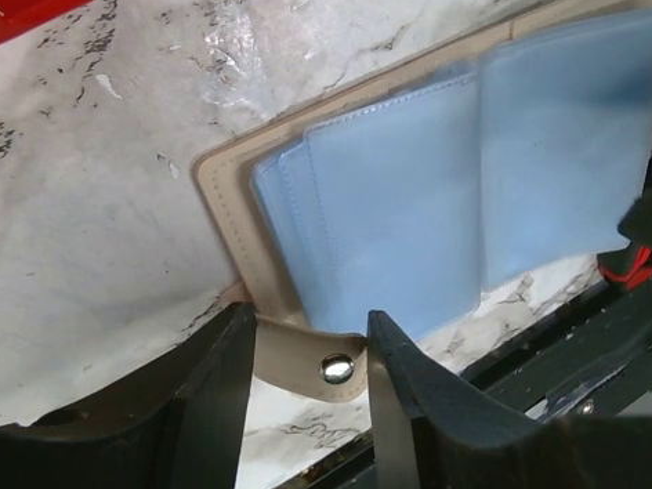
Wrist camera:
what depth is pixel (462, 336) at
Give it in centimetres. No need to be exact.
Approximately 24 cm.
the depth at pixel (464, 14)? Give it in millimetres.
Approximately 157 mm.
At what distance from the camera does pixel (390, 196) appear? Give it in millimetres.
Approximately 163 mm.
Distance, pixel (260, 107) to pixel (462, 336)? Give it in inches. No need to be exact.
Approximately 6 in.
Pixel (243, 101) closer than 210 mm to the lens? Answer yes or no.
Yes.
